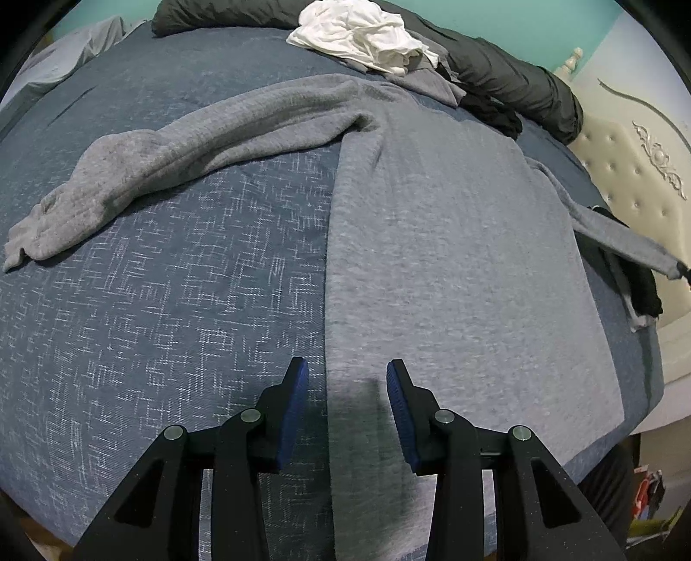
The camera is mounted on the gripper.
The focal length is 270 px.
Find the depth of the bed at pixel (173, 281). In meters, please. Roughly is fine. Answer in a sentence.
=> The distance from the camera to the bed at pixel (173, 281) is 0.17 m.
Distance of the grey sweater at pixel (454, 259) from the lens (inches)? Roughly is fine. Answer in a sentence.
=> The z-distance from the camera to the grey sweater at pixel (454, 259) is 10 in.
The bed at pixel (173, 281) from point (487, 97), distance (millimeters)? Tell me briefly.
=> Straight-line distance, the bed at pixel (173, 281) to point (487, 97): 898 mm.
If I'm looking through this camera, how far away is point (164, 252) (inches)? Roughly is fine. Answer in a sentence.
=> Point (164, 252) sits 7 in from the camera.
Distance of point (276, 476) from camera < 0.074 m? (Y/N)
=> N
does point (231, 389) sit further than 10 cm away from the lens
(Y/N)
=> Y
